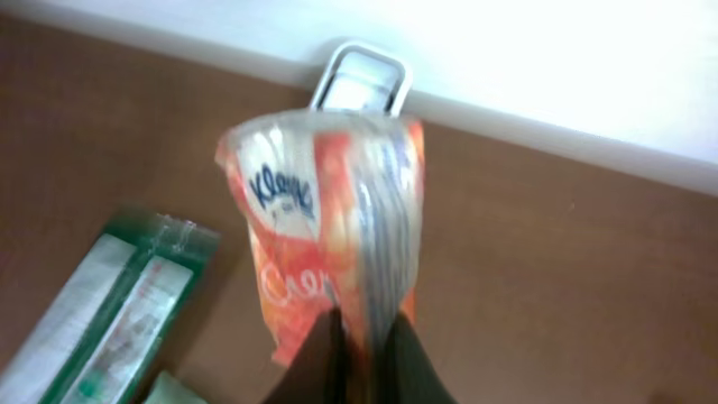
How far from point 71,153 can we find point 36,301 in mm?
177

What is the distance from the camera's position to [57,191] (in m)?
0.424

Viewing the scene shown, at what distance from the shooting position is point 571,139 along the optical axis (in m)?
0.429

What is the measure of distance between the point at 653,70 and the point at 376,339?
385 millimetres

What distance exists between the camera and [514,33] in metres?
0.328

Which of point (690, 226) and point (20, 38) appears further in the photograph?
point (20, 38)

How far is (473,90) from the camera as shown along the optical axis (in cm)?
40.5

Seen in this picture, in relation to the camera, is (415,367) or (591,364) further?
(591,364)

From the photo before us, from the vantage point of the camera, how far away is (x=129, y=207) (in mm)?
418

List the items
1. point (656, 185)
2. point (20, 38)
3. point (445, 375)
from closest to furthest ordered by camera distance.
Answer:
point (445, 375) → point (656, 185) → point (20, 38)

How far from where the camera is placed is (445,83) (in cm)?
40.9

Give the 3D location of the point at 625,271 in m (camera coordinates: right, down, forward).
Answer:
(0.303, 0.079, 0.405)

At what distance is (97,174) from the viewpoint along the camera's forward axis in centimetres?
43.3

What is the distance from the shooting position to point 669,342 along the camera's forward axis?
377mm

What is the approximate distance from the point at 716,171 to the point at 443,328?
0.359 m

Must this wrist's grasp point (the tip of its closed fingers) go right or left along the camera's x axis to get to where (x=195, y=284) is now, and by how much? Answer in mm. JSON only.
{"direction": "left", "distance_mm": 171}

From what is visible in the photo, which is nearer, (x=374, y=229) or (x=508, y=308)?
(x=374, y=229)

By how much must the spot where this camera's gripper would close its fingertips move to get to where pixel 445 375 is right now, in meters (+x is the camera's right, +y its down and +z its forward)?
(0.090, 0.139, 0.266)

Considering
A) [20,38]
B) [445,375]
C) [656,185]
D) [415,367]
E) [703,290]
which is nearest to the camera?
[415,367]

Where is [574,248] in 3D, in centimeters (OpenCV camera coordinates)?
(25.0, 5.5, 41.3)

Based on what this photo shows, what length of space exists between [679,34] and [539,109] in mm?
130

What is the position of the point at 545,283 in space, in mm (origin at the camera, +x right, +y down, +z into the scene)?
(209, 91, 398)

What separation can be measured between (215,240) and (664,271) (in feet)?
1.659

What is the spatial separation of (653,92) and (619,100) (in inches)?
1.03

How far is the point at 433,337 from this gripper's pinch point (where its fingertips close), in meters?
0.309

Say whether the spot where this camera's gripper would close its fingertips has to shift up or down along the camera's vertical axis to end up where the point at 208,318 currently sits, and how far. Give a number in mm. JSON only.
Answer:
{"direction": "down", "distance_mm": 87}

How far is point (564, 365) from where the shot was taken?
1.203 feet
